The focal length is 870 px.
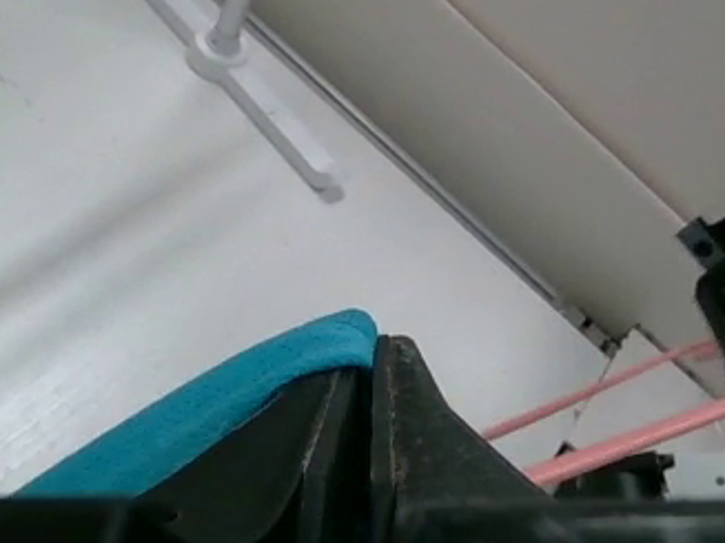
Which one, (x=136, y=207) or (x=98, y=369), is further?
(x=136, y=207)

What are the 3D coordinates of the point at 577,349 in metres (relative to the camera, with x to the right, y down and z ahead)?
(0.221, 0.079, 0.883)

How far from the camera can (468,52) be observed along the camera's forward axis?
0.869 metres

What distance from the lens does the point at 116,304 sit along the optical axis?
0.684 m

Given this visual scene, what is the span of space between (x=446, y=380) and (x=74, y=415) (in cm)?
32.4

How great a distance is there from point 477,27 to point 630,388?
395mm

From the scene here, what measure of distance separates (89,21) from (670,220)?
0.596 meters

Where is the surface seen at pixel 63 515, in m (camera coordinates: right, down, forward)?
(-0.012, 0.010, 0.035)

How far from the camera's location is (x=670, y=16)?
74.3 cm

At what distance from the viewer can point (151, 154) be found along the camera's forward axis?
30.75 inches

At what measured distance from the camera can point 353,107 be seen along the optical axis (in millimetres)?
964

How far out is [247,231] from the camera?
0.780 meters

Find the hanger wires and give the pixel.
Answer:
[683,422]

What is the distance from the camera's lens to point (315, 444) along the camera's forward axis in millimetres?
95

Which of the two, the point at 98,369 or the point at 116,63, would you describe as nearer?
the point at 98,369

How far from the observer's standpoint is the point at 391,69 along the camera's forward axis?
0.931m

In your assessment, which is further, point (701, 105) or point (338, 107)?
point (338, 107)
